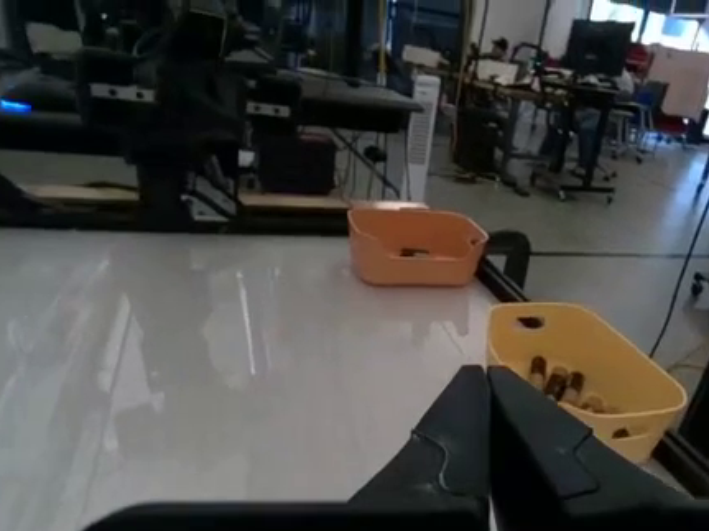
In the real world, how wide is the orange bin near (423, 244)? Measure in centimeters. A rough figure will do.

15 centimeters

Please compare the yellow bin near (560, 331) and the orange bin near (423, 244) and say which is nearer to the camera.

the yellow bin

